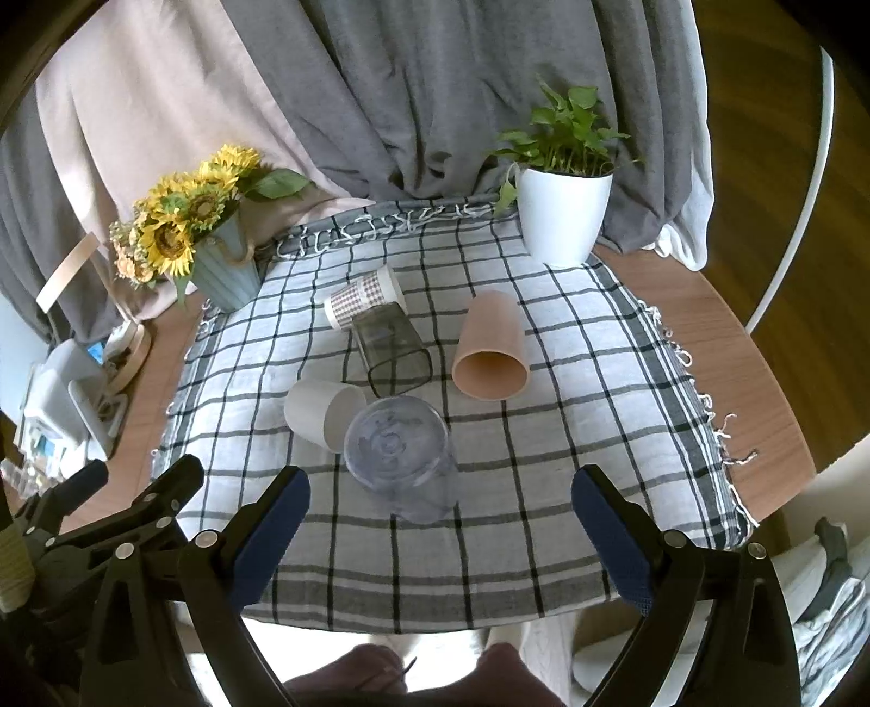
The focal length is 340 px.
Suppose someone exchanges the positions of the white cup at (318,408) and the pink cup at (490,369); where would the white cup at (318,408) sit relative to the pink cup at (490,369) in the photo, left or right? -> right
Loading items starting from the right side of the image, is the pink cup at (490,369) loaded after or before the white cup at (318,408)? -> before
